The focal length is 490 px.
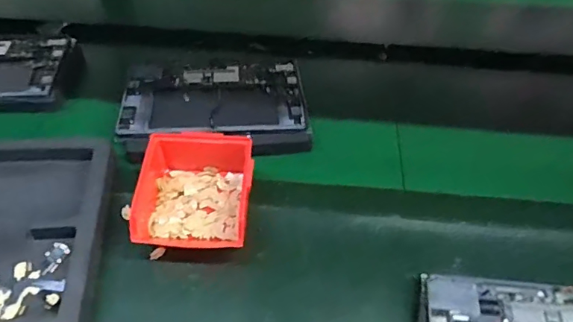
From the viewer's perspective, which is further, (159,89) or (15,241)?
(159,89)

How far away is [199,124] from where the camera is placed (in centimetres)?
67.0

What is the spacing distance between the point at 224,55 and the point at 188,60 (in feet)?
0.200

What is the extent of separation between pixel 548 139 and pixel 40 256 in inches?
27.34

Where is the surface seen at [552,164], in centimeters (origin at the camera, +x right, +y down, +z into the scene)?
(40.4, 0.5, 73.9)

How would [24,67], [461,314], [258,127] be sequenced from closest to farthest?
[461,314] < [258,127] < [24,67]

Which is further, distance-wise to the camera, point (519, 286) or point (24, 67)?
point (24, 67)

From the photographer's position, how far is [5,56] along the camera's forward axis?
76.4 cm

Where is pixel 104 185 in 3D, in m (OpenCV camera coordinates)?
(-0.214, 0.029, 0.573)

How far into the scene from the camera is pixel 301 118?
0.675m

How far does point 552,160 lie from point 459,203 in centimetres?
20.6

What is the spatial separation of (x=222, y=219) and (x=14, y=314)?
9.05 inches

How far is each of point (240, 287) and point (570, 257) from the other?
0.419 meters

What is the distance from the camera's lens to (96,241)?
20.64 inches

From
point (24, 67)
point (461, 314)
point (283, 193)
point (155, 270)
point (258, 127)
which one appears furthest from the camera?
point (24, 67)

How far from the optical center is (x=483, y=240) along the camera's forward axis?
1.805 ft

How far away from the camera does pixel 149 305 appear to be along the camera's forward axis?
49.8 centimetres

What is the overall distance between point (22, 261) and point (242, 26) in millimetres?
914

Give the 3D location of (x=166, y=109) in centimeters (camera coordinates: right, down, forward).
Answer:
(-16.9, -7.3, 68.3)

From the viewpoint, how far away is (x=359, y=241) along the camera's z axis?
22.11 inches

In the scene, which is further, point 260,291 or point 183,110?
point 183,110

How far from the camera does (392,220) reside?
58.7 cm

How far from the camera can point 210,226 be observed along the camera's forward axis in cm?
57.1
